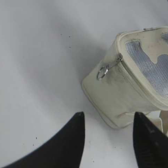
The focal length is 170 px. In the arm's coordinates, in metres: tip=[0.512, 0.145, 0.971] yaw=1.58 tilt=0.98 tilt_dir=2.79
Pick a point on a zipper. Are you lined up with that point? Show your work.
Zipper: pixel (123, 71)
Going straight down, the gripper lands at: (46, 153)
Gap right in the picture ~ 0.070 m
Gap up in the picture ~ 0.106 m
Picture right, in the arm's axes = (cos(yaw), sin(yaw)) = (cos(1.58), sin(1.58)) = (-0.009, 1.000)
Picture up, in the arm's axes = (-sin(yaw), cos(yaw)) = (-1.000, -0.009)
Move = gap right * picture right + gap up * picture up = 0.070 * (-0.009, 1.000) + 0.106 * (-1.000, -0.009) = (-0.107, 0.069) m
New position = tip + move = (0.512, 0.145) + (-0.107, 0.069) = (0.405, 0.214) m
Distance to move = sqrt((-0.107)**2 + 0.069**2) = 0.127 m
Lined up (within 0.02 m)? 0.127 >= 0.02, so no
